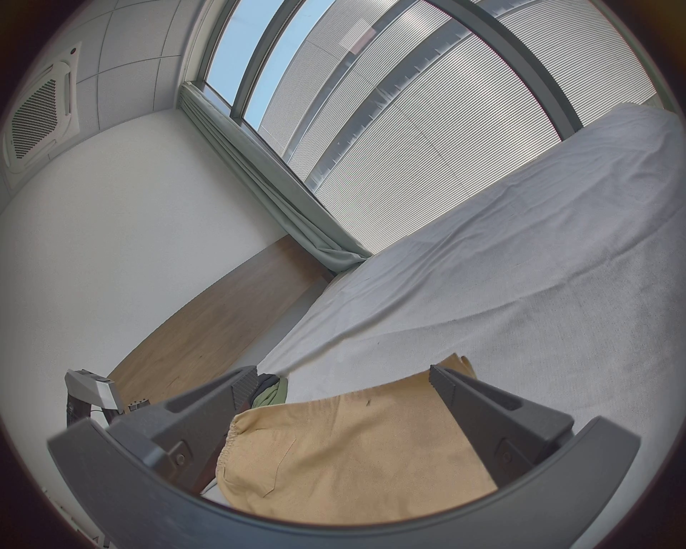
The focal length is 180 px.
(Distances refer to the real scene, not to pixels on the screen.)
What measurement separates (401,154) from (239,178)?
118.0 cm

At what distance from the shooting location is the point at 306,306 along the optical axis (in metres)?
1.181

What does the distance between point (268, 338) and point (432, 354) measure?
943 millimetres

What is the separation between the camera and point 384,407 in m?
0.201

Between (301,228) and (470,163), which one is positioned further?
(301,228)

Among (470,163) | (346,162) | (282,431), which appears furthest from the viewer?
(346,162)

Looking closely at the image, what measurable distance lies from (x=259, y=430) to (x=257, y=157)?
1401 mm

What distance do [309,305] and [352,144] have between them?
100.2cm

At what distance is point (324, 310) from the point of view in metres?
0.827

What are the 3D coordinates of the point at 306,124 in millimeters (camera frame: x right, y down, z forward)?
(-228, -962, 980)

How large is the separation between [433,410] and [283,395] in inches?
15.04

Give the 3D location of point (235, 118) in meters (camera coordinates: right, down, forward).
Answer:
(-0.874, -1.291, 1.119)

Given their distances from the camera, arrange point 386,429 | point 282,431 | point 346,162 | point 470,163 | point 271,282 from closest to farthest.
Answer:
point 386,429
point 282,431
point 470,163
point 346,162
point 271,282

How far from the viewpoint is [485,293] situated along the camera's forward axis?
0.239 meters

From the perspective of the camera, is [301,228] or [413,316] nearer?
[413,316]

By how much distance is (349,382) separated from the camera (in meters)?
0.302

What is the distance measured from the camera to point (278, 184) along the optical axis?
1.099m

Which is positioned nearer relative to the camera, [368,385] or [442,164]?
[368,385]

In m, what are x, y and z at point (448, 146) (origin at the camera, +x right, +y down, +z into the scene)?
(0.490, -0.592, 0.675)

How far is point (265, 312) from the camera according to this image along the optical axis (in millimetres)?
1015

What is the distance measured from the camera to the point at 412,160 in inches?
31.10

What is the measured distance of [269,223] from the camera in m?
1.280

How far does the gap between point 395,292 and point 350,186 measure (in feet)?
2.582
